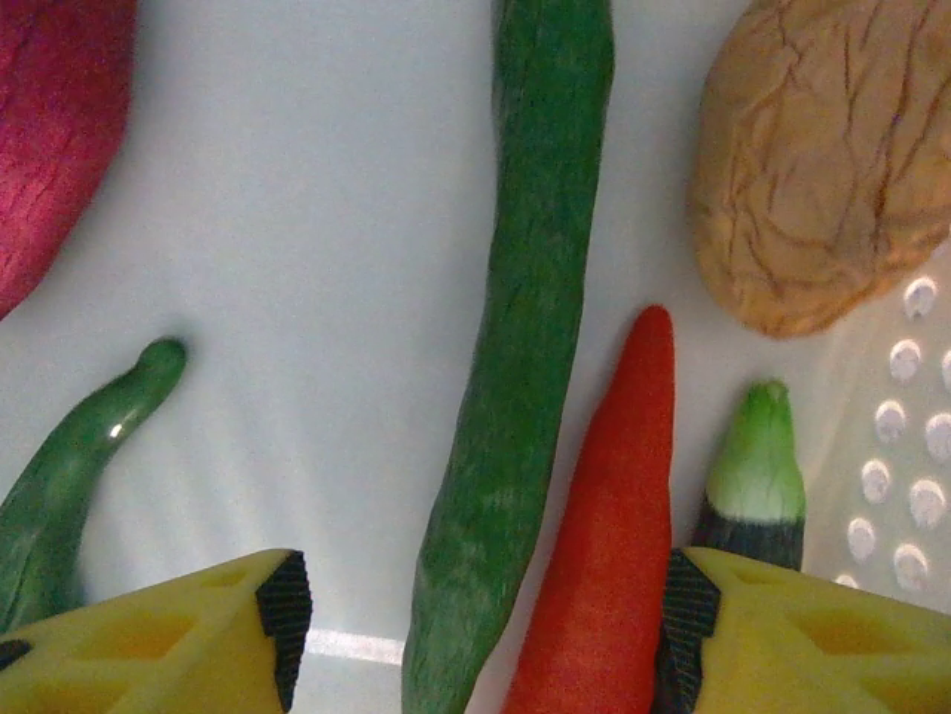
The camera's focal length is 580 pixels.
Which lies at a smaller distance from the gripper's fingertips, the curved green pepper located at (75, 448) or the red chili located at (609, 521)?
The red chili.
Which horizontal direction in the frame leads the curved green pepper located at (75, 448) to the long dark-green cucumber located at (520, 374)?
Right.
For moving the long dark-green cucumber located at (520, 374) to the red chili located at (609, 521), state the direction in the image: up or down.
Down.
